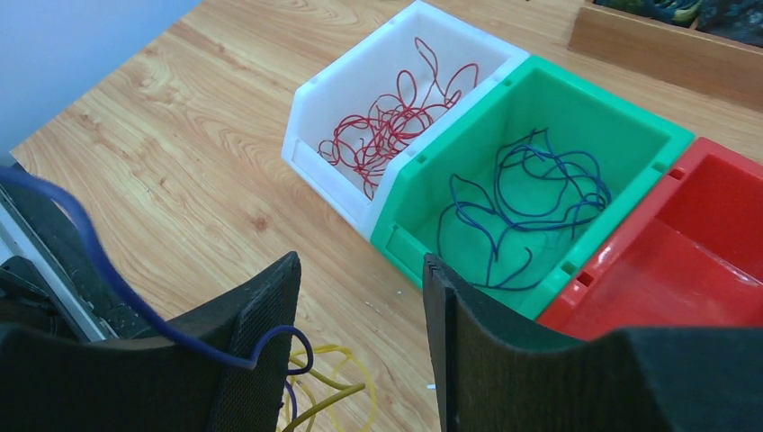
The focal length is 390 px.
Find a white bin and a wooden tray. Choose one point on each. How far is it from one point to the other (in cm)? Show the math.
White bin: at (337, 94), depth ~ 33.3 cm
Wooden tray: at (692, 58), depth ~ 32.3 cm
Difference across the image ~ 30.1 cm
Depth difference = 33.3 - 32.3 = 1.0 cm
Distance = sqrt(difference across the image**2 + depth difference**2) = sqrt(30.1**2 + 1.0**2) = 30.1 cm
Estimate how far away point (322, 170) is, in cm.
31.6
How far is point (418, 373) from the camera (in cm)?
27.1
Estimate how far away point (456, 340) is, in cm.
8.2
